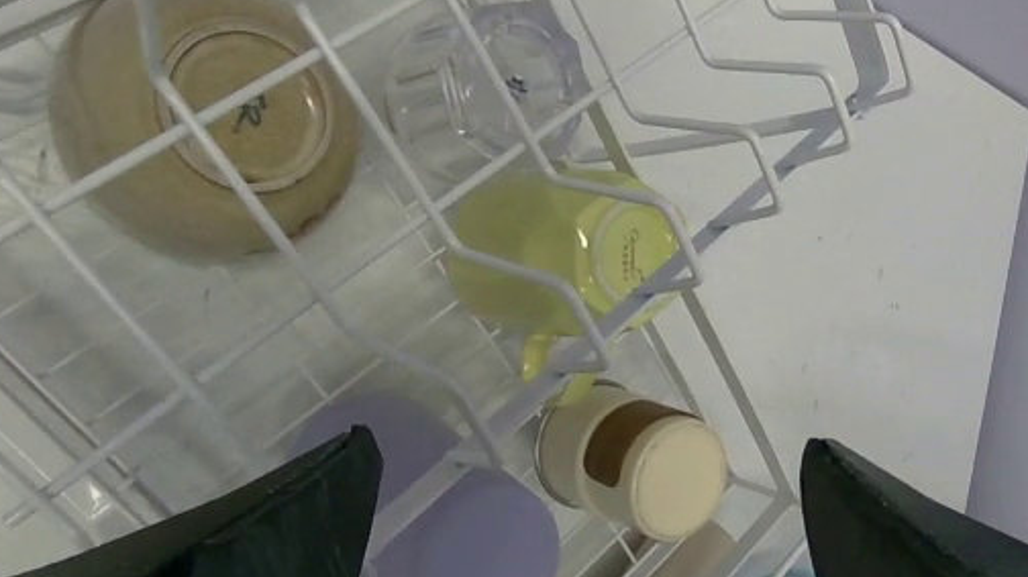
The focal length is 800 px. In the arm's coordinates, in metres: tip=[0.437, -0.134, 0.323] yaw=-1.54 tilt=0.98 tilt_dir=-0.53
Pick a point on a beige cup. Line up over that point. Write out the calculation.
Beige cup: at (700, 553)
Going straight down, the gripper lands at: (229, 339)
Gap right in the image ≈ 0.262 m
Gap up in the image ≈ -0.146 m
Image right, in the arm's axes = (cos(yaw), sin(yaw)) = (cos(-1.54), sin(-1.54)) = (0.031, -1.000)
Image up, in the arm's axes = (-sin(yaw), cos(yaw)) = (1.000, 0.031)
Move = gap right · image right + gap up · image up = 0.262 · (0.031, -1.000) + (-0.146) · (1.000, 0.031) = (-0.138, -0.267) m
New position = tip + move = (0.437, -0.134) + (-0.138, -0.267) = (0.299, -0.401) m
Distance to move = √((-0.138)² + (-0.267)²) = 0.301 m
Lined up before the move (within 0.02 m)? 0.301 ≥ 0.02, so no
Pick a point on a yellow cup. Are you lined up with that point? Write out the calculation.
Yellow cup: at (602, 243)
Going straight down, the gripper lands at: (229, 339)
Gap right in the image ≈ 0.113 m
Gap up in the image ≈ 0.046 m
Image right, in the arm's axes = (cos(yaw), sin(yaw)) = (cos(-1.54), sin(-1.54)) = (0.031, -1.000)
Image up, in the arm's axes = (-sin(yaw), cos(yaw)) = (1.000, 0.031)
Move = gap right · image right + gap up · image up = 0.113 · (0.031, -1.000) + 0.046 · (1.000, 0.031) = (0.050, -0.112) m
New position = tip + move = (0.437, -0.134) + (0.050, -0.112) = (0.487, -0.246) m
Distance to move = √(0.050² + (-0.112)²) = 0.123 m
Lined up (within 0.02 m)? 0.123 ≥ 0.02, so no
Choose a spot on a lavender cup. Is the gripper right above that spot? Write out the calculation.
Lavender cup: at (470, 569)
Going straight down, the gripper lands at: (229, 339)
Gap right in the image ≈ 0.043 m
Gap up in the image ≈ -0.074 m
Image right, in the arm's axes = (cos(yaw), sin(yaw)) = (cos(-1.54), sin(-1.54)) = (0.031, -1.000)
Image up, in the arm's axes = (-sin(yaw), cos(yaw)) = (1.000, 0.031)
Move = gap right · image right + gap up · image up = 0.043 · (0.031, -1.000) + (-0.074) · (1.000, 0.031) = (-0.073, -0.045) m
New position = tip + move = (0.437, -0.134) + (-0.073, -0.045) = (0.364, -0.179) m
Distance to move = √((-0.073)² + (-0.045)²) = 0.086 m
Lined up (within 0.02 m)? 0.086 ≥ 0.02, so no
